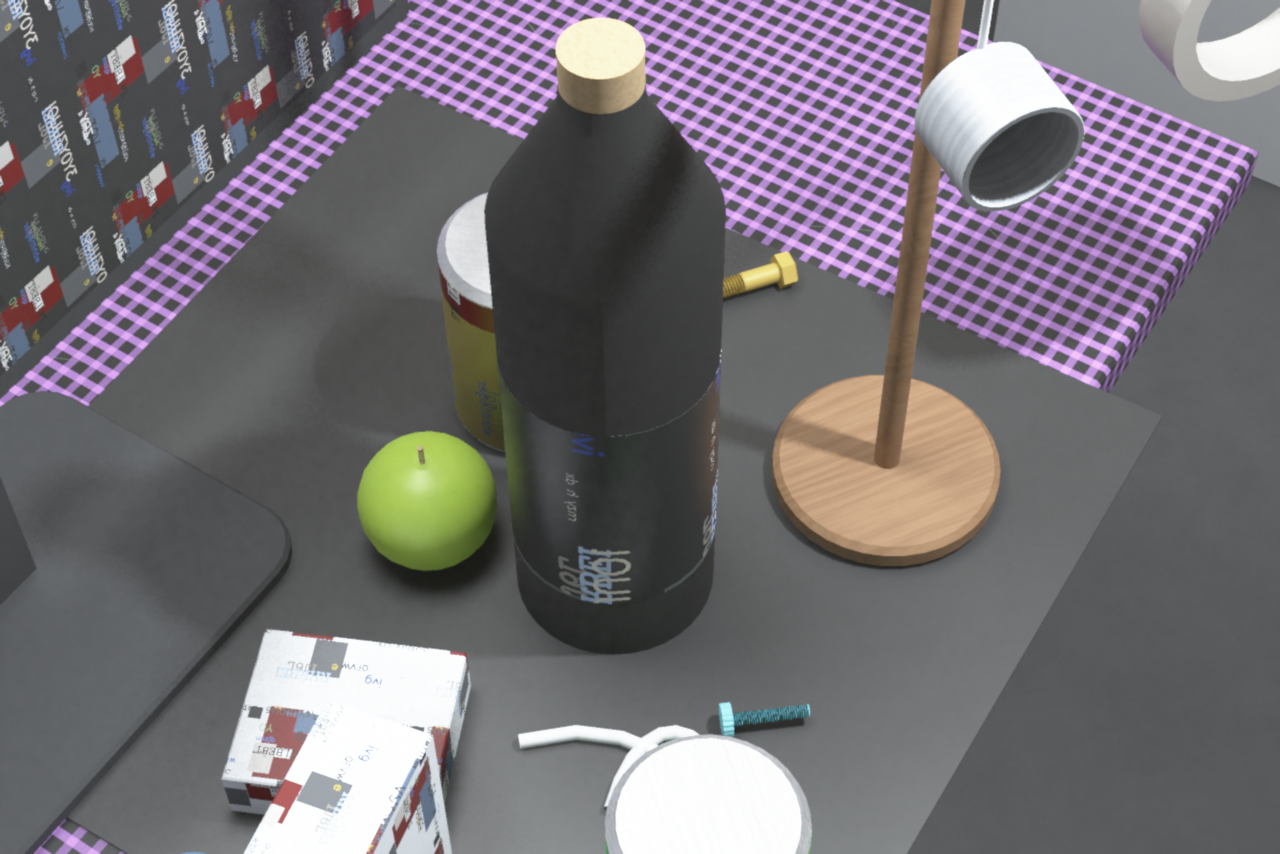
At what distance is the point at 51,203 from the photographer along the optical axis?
853mm

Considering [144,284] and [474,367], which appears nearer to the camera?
[474,367]

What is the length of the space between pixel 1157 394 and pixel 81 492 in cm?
141.2

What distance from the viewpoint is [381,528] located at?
0.950 meters

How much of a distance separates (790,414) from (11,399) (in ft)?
1.199

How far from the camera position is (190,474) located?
100.5 centimetres

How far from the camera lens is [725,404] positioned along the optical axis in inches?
40.97

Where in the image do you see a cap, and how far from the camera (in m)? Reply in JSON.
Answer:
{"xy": [986, 110], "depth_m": 0.627}

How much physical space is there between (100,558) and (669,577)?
258mm

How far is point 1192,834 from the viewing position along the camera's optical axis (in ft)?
6.184

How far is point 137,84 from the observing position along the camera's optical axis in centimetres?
86.7

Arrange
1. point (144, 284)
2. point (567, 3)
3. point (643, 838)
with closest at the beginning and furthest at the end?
point (643, 838), point (144, 284), point (567, 3)

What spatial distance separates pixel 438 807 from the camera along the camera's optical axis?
29.80 inches

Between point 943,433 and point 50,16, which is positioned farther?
point 943,433

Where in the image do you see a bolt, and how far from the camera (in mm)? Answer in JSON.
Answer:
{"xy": [763, 276], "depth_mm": 1075}

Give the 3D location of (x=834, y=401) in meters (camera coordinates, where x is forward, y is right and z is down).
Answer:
(1.023, 0.091, -0.012)

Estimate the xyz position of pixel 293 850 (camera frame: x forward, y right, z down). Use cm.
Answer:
(69.9, -11.0, 13.5)

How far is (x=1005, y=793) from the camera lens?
75.21 inches

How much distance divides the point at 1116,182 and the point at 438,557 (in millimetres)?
418
